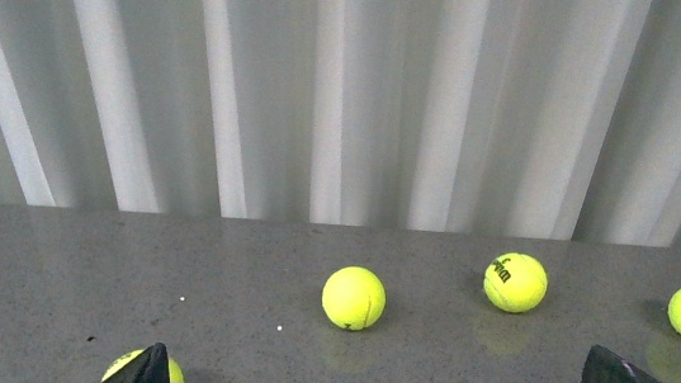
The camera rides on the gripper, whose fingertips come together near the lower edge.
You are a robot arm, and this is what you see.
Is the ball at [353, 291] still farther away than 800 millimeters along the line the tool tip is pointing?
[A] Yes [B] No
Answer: B
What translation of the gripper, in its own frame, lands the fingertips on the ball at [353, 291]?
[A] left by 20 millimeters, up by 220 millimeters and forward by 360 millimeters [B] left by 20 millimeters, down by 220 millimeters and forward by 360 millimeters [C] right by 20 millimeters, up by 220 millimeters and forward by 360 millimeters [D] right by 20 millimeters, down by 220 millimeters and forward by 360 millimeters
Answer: D
